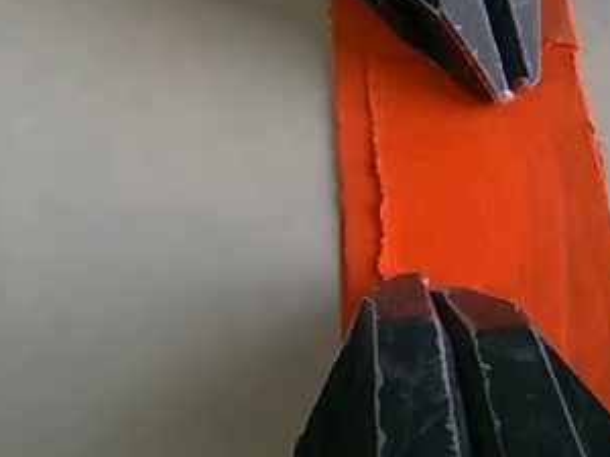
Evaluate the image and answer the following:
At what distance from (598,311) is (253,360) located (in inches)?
1.84

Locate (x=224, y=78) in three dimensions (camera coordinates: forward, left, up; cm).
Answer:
(12.7, 1.2, 2.4)

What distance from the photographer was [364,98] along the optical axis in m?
0.12

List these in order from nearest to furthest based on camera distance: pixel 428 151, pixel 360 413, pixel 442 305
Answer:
pixel 360 413, pixel 442 305, pixel 428 151

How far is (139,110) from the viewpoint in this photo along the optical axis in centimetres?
12.6

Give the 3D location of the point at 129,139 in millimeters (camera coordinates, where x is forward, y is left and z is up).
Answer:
(124, 27, 14)

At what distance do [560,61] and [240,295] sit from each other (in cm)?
6.1

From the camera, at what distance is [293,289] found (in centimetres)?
11.1

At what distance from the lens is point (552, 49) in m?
0.12

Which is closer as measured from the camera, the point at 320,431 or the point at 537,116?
the point at 320,431

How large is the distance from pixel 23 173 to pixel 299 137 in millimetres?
42

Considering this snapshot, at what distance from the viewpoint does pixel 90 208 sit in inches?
4.72

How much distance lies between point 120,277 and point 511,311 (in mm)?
56

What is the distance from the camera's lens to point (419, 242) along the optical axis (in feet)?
0.37

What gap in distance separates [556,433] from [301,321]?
0.05 m

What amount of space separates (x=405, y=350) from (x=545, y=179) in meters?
0.05

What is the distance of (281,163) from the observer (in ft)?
0.39

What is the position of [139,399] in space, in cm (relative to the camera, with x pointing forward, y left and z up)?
(10.7, 2.1, -2.2)

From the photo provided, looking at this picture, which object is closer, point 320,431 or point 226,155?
point 320,431

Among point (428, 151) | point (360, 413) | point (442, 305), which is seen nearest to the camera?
point (360, 413)

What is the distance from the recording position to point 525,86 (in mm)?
117

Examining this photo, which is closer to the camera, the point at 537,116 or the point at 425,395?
the point at 425,395

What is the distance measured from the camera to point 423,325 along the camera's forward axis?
3.18 inches
